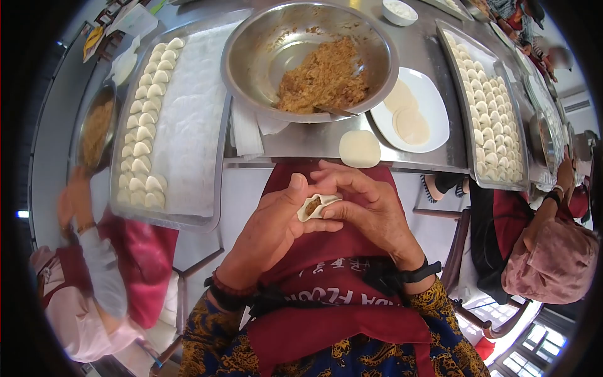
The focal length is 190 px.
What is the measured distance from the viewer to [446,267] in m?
0.568

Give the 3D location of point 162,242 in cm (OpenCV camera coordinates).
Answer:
(-42.2, 14.7, 41.0)

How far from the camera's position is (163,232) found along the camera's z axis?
0.415 metres

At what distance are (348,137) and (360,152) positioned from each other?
1.25 inches

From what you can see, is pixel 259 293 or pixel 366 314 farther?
pixel 259 293

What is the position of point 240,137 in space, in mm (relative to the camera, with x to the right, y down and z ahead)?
(-115, -84, 287)

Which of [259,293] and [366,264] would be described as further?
[366,264]

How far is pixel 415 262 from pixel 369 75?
12.57 inches

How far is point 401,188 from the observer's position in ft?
3.047

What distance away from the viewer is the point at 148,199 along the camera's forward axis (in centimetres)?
28.2

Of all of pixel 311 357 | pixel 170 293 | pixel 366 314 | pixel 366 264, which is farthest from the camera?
pixel 170 293

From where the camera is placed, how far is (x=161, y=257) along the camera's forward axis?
1.315 ft

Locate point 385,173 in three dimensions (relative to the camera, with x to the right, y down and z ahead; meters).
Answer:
(0.178, -0.040, 0.441)

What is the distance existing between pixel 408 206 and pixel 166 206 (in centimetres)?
105.2

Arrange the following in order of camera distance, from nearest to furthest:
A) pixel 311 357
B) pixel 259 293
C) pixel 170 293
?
pixel 311 357 < pixel 259 293 < pixel 170 293

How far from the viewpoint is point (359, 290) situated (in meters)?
0.262

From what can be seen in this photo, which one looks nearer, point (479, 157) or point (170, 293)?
point (479, 157)

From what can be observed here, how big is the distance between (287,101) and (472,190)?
2.259 ft

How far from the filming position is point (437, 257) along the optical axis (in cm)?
100.2

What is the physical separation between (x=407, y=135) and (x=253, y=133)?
27.0 centimetres

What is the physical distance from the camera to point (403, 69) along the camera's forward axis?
1.027 feet

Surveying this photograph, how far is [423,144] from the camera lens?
1.012 feet

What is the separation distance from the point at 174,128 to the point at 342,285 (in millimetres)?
429
